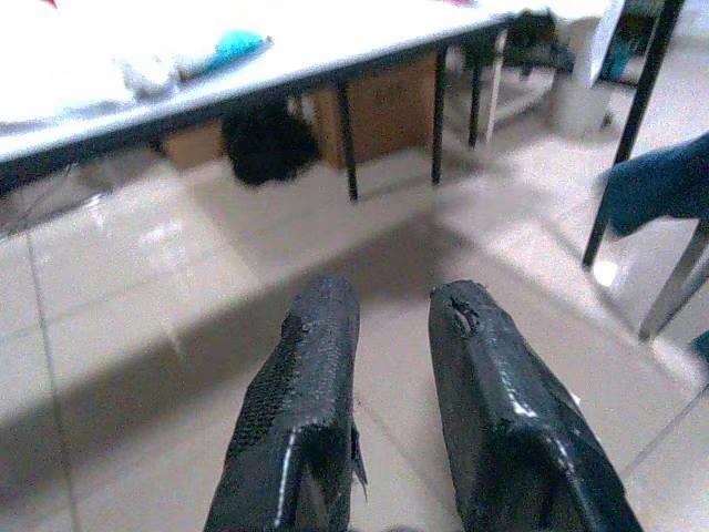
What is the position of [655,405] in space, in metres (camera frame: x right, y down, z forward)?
(0.582, 0.272, 0.868)

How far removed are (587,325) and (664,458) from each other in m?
0.311

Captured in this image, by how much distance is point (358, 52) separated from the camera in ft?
1.358

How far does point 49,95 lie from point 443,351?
0.370 m

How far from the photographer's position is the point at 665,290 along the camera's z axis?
0.899m

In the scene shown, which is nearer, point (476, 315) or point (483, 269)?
point (476, 315)

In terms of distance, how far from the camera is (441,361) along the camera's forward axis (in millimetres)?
82

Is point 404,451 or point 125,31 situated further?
point 404,451

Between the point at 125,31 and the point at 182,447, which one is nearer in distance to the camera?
the point at 125,31

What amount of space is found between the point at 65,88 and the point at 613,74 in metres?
0.984

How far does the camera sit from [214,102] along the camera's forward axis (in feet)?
1.147

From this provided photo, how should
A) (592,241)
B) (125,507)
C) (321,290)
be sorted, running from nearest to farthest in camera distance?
(321,290), (125,507), (592,241)

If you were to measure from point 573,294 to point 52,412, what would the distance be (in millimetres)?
1198

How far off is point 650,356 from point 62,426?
1228mm

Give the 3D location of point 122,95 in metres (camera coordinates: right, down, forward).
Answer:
(-0.180, -0.130, 0.341)

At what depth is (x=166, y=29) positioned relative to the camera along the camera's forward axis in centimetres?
36.8

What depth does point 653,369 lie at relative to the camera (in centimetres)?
92.6

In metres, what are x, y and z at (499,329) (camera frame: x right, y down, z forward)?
(0.023, 0.010, 0.073)

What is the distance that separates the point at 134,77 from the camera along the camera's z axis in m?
0.338

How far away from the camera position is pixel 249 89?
14.25 inches

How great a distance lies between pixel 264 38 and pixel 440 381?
1.495ft

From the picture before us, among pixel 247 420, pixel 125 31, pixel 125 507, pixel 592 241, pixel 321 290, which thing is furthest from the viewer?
pixel 592 241

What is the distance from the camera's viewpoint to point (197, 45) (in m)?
0.374
